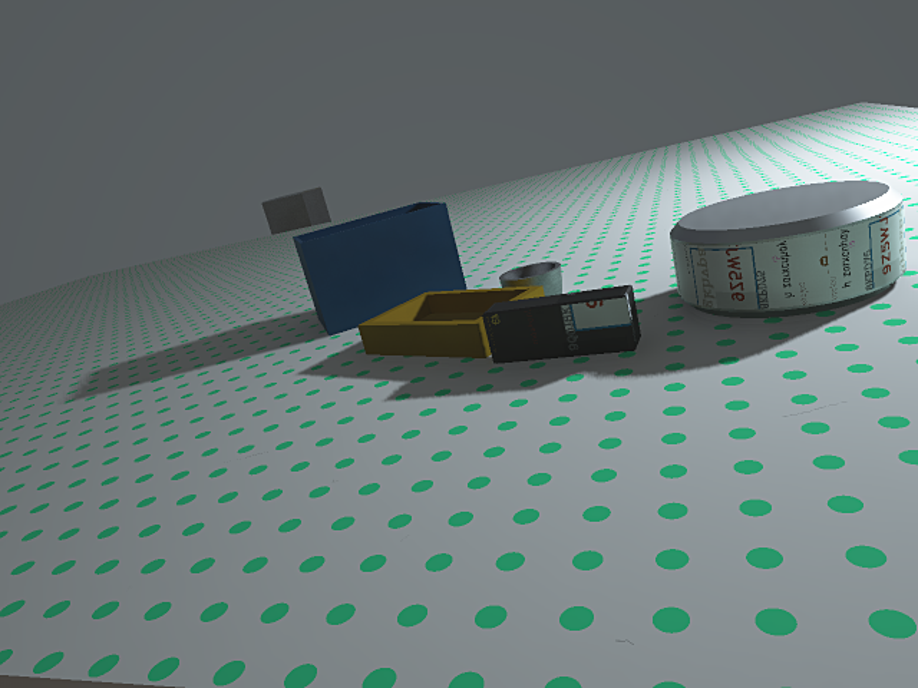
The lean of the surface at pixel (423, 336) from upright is 0 deg.
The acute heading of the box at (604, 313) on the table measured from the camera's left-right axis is 22 deg.
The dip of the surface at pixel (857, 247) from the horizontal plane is 90 deg.
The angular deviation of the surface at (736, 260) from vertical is 0 deg.
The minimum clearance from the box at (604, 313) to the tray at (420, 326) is 0.2 inches.
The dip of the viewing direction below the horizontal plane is 17 deg.
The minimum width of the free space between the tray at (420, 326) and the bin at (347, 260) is 1.4 inches.
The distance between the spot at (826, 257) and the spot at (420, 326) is 6.5 inches.
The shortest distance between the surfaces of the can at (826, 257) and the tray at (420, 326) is 2.4 inches.
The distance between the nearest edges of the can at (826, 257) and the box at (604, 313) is 1.1 inches.
